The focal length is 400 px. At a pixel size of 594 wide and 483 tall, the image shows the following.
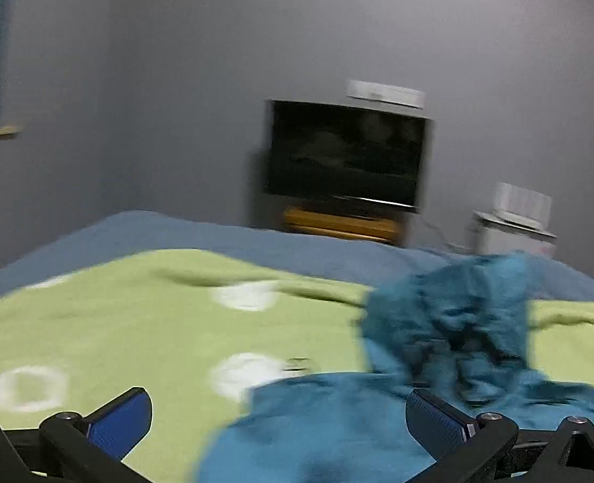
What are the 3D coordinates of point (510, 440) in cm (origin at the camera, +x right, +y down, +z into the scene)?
(5.3, 4.6, 7.9)

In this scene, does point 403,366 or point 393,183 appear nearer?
point 403,366

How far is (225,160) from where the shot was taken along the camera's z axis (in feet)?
6.957

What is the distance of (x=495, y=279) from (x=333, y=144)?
1.410m

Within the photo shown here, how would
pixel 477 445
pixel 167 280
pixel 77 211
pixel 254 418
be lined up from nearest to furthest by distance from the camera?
pixel 477 445 → pixel 254 418 → pixel 167 280 → pixel 77 211

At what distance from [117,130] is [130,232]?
58.47 inches

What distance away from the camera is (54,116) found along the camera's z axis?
177.0cm

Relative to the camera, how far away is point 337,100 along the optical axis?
6.427ft

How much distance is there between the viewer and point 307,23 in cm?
190.6

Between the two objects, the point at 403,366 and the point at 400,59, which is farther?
the point at 400,59

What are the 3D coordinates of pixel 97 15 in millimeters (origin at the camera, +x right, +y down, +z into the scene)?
(-1174, -1436, 1938)

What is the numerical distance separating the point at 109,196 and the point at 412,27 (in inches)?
78.71

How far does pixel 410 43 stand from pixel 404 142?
56.2 centimetres

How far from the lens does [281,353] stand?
21.36 inches

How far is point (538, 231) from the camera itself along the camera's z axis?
177.4cm

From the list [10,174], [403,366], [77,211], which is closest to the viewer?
[403,366]

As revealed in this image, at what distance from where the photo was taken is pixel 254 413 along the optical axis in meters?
0.413

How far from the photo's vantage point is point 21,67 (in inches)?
59.08

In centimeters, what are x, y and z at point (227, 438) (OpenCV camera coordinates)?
(-6.9, 19.4, 35.9)

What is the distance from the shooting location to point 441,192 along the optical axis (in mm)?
1938

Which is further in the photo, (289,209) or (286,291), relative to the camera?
(289,209)

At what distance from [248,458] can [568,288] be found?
0.971 meters

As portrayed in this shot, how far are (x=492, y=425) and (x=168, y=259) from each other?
71.4cm
